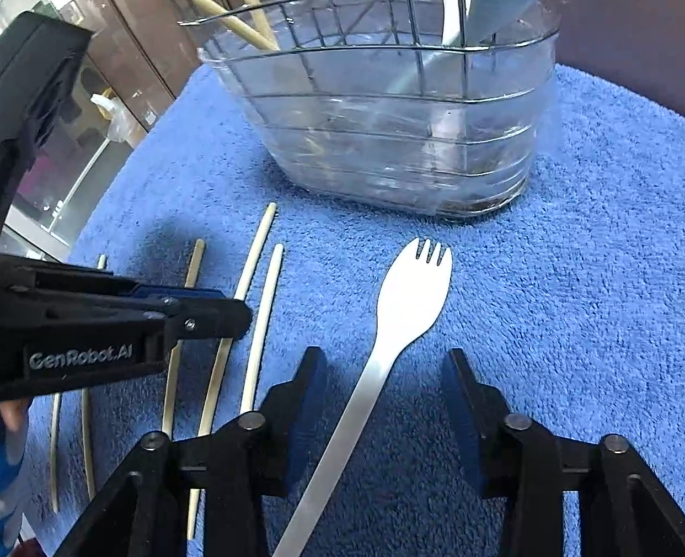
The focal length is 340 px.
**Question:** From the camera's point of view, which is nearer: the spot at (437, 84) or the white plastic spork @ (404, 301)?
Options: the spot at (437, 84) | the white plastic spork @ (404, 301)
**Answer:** the spot at (437, 84)

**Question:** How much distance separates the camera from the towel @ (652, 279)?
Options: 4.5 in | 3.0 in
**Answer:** 4.5 in

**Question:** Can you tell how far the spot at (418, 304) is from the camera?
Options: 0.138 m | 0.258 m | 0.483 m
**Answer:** 0.138 m

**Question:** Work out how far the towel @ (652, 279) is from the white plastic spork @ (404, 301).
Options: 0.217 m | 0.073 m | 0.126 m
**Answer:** 0.126 m

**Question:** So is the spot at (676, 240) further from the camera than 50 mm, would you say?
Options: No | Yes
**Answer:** Yes

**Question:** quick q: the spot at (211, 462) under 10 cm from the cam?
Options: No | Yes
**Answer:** Yes

